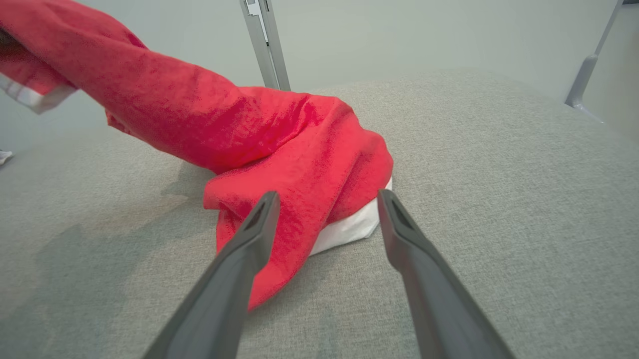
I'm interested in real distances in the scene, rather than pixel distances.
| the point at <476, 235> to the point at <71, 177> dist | 46.8 centimeters. |
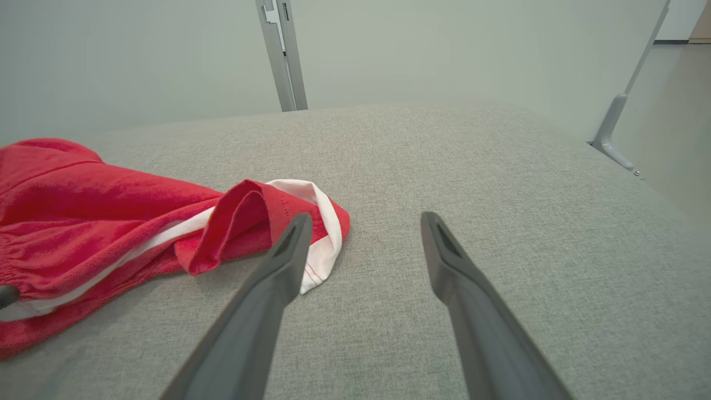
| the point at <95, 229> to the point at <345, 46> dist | 67.3 centimeters. |
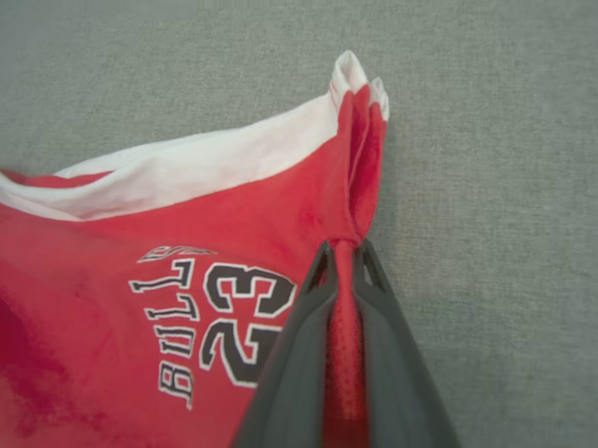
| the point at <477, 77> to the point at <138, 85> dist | 20.5 centimeters. |
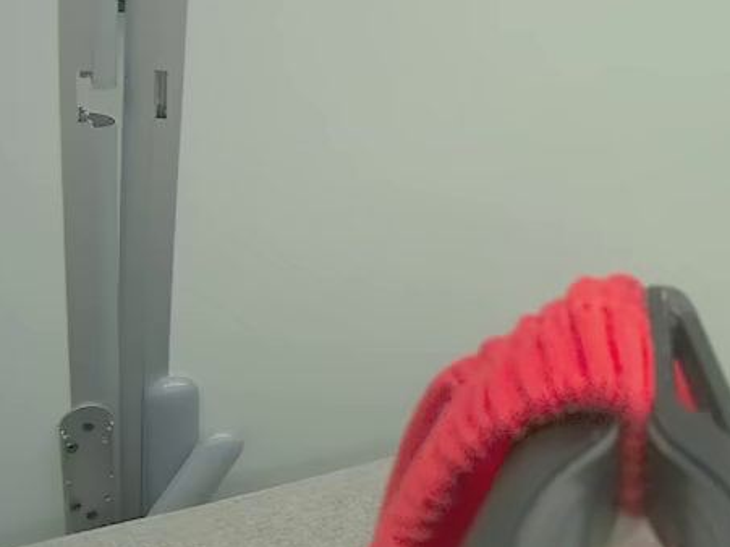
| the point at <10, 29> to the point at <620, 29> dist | 48.9 centimeters. |
